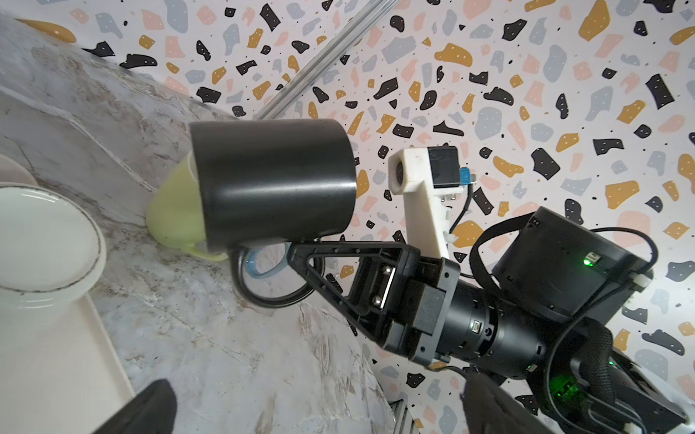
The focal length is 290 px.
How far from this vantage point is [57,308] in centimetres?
16.1

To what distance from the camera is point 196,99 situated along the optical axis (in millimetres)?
583

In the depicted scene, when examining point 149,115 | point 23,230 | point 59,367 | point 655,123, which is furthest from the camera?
point 655,123

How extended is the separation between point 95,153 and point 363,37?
0.581 metres

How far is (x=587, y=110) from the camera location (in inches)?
22.90

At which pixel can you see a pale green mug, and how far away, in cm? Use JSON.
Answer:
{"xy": [174, 213], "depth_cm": 29.4}

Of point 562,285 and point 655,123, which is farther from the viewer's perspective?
point 655,123

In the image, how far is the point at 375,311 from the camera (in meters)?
0.195

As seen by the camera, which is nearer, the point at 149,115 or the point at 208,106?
the point at 149,115

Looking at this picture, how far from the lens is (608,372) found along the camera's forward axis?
0.704 feet

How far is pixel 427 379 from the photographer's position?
63.0 cm

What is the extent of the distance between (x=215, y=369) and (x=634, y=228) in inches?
28.12

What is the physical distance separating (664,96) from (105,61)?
0.906 m

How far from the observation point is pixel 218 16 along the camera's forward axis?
0.476m

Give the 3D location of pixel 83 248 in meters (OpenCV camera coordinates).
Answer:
(-0.179, 0.020, 0.181)

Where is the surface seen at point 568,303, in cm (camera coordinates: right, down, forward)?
(14.5, 5.4, 20.5)

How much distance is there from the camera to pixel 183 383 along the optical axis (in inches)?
10.66

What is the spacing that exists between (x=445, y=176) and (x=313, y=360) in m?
0.366
